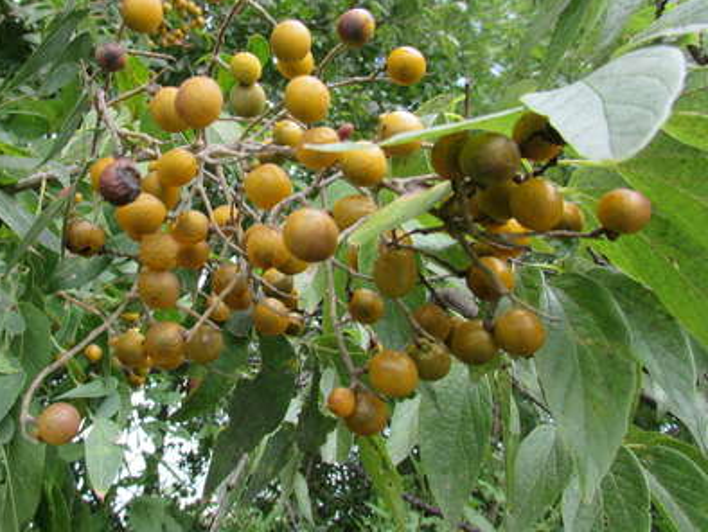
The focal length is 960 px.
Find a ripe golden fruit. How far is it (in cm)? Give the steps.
Position in the image: (489, 159)
Endpoints: (460, 155), (520, 162)
Size in the image = √((520 − 460)² + (162 − 155)²) = 60 px
Physical size ≈ 1.4 cm
Depth = focal length × physical size / size in the image = 960 × 1.4 / 60 = 22.4 cm
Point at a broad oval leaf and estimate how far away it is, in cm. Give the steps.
Position in the image: (615, 103)
Endpoints: (557, 130), (685, 70)
Size in the image = √((685 − 557)² + (130 − 70)²) = 141 px
Physical size ≈ 2.7 cm
Depth = focal length × physical size / size in the image = 960 × 2.7 / 141 = 18.4 cm
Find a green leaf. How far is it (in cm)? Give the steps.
Position in the image: (586, 372)
Endpoints: (574, 274), (599, 484)
Size in the image = √((599 − 574)² + (484 − 274)²) = 211 px
Physical size ≈ 5.3 cm
Depth = focal length × physical size / size in the image = 960 × 5.3 / 211 = 24.1 cm
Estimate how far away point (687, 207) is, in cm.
23.0
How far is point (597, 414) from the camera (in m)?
0.23
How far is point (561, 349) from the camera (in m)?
0.25
